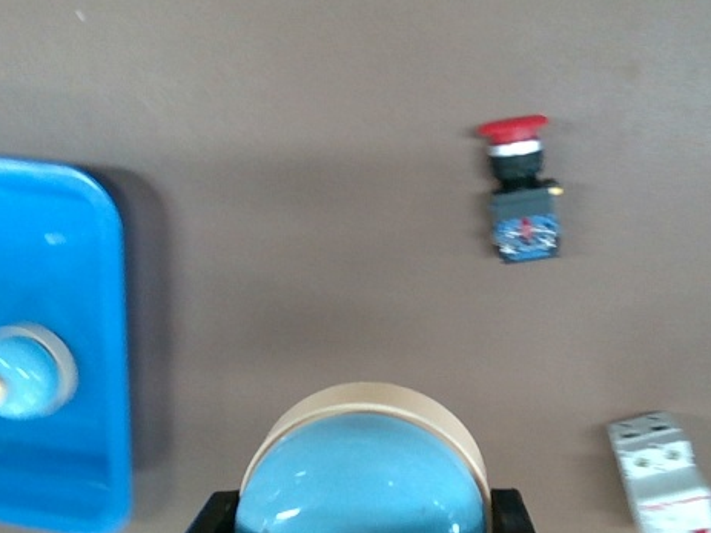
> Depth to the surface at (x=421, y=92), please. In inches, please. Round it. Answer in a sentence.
In camera coordinates, the surface at (x=421, y=92) has a depth of 14 in.
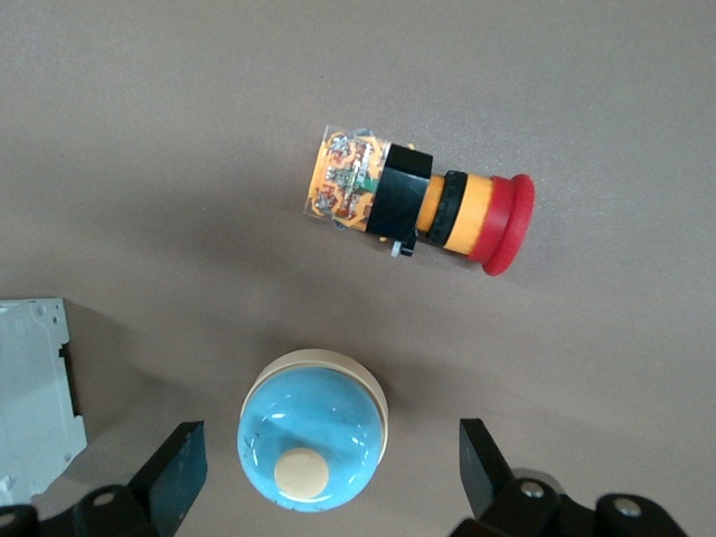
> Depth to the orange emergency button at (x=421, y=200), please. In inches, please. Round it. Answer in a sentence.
In camera coordinates, the orange emergency button at (x=421, y=200) has a depth of 6 in.
